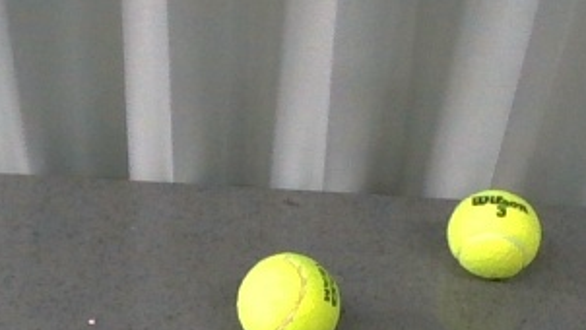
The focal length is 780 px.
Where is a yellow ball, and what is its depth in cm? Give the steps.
Position in the image: (493, 224)
Edge pixels: (454, 214), (534, 254)
Span in the image = sqrt((534 - 454)**2 + (254 - 214)**2) = 89 px
True span ~ 6.5 cm
Distance from the camera = focal length * true span / span in the image = 780 * 6.5 / 89 = 57.0 cm
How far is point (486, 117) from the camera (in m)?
0.666
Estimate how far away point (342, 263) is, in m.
0.619
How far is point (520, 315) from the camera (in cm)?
57.0
